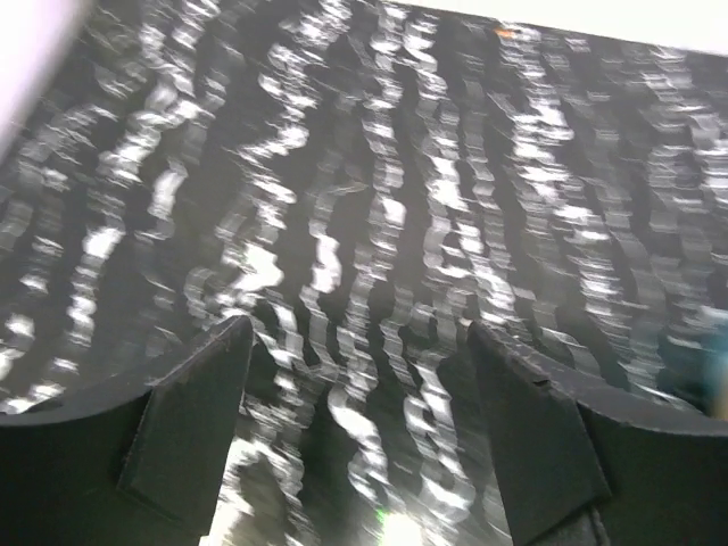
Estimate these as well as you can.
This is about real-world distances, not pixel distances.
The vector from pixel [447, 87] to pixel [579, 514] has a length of 492 millimeters.
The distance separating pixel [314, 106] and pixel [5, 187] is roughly 278 millimeters.
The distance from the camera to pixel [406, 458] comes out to 295 millimeters.
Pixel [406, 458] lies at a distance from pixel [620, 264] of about 264 millimeters.
